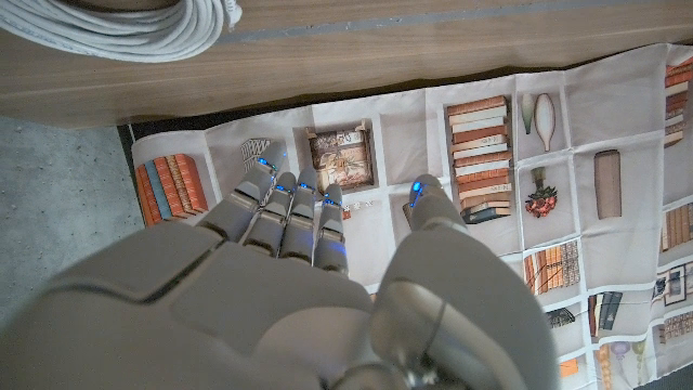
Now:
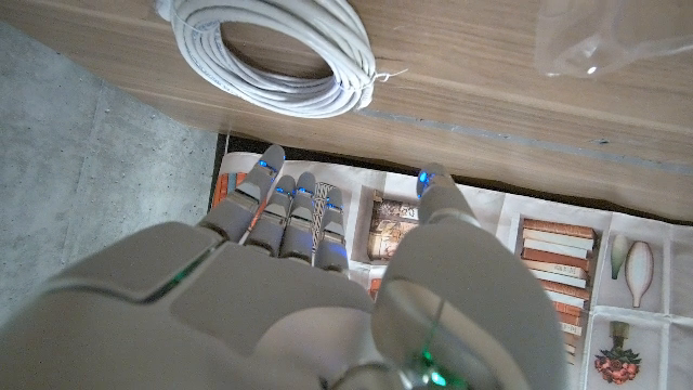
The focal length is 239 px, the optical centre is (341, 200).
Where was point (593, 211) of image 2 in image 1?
[501, 79]
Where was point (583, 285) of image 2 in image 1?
[505, 148]
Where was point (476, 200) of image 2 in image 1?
[402, 105]
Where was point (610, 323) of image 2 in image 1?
[531, 171]
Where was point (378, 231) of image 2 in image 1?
[322, 166]
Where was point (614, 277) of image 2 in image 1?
[527, 132]
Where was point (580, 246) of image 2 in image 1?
[497, 115]
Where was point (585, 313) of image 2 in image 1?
[511, 170]
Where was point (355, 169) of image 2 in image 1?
[280, 113]
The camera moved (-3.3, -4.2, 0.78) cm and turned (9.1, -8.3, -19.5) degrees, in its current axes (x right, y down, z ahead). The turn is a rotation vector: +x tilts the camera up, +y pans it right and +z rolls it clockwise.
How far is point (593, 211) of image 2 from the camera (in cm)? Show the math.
Match in image 1: (501, 79)
Lens distortion: small, but non-square pixels can throw off triangulation
Depth: about 47.5 cm
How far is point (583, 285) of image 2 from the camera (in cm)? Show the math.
Match in image 1: (505, 148)
Lens distortion: small, but non-square pixels can throw off triangulation
Depth: about 47.9 cm
